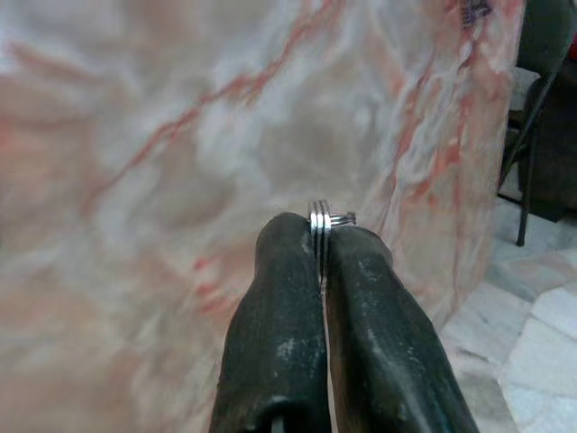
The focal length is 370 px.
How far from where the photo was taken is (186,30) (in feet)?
0.71

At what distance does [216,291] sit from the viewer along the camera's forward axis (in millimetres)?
292

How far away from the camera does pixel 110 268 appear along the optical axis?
0.23m

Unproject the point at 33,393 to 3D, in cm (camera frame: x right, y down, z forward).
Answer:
(-15.4, 11.0, 22.0)

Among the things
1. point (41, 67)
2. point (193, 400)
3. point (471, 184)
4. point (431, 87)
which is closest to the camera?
point (41, 67)

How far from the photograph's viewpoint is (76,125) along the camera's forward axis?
0.19m

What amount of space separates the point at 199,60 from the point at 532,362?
1.02m

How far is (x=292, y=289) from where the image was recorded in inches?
2.57

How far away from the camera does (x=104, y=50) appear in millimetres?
191

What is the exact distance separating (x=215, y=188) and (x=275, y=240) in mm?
185

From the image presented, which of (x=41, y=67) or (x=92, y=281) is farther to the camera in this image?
(x=92, y=281)

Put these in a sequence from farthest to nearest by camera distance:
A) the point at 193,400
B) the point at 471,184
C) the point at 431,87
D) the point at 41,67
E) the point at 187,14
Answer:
the point at 471,184 → the point at 431,87 → the point at 193,400 → the point at 187,14 → the point at 41,67

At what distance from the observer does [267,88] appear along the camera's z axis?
0.27 m

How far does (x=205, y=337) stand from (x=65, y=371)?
10.1cm

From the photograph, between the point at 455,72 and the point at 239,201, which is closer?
the point at 239,201

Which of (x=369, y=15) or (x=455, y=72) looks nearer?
(x=369, y=15)

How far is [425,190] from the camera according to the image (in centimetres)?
48.2

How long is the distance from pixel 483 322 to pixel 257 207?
0.92 m

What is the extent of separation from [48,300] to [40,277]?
0.02 metres

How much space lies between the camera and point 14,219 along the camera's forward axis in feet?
0.61

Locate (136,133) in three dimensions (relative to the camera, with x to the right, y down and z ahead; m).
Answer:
(-0.089, -0.046, 0.214)

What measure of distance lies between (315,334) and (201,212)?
21.2 cm

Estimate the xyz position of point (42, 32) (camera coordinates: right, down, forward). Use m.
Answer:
(-0.115, -0.084, 0.172)
